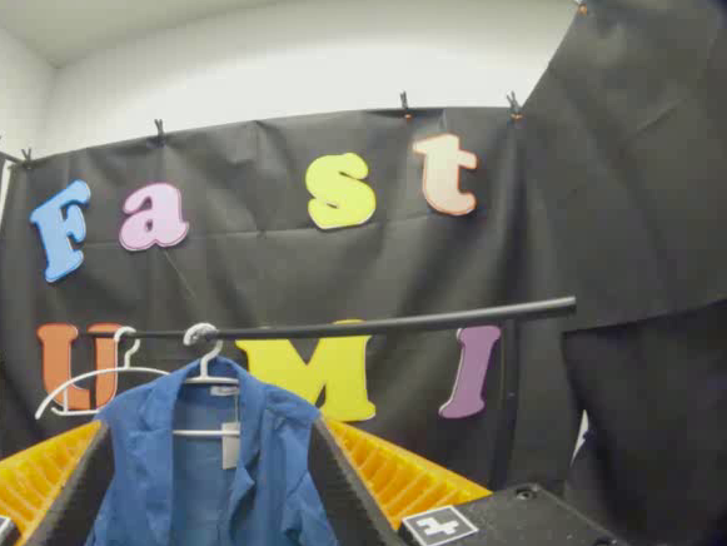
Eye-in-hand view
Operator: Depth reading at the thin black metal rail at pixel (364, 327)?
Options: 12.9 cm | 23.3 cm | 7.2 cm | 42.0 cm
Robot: 42.0 cm
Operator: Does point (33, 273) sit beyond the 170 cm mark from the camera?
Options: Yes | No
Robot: No
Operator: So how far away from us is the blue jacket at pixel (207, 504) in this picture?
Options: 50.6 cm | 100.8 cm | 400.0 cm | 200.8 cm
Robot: 50.6 cm
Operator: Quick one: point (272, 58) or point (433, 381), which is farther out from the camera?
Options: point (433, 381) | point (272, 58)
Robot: point (272, 58)
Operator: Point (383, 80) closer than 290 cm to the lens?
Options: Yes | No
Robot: Yes
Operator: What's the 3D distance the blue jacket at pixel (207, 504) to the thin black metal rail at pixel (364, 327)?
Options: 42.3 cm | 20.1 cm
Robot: 42.3 cm
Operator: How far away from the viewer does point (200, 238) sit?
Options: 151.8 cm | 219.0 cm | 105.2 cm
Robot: 105.2 cm
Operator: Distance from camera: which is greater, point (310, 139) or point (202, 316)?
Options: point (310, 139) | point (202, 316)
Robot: point (310, 139)
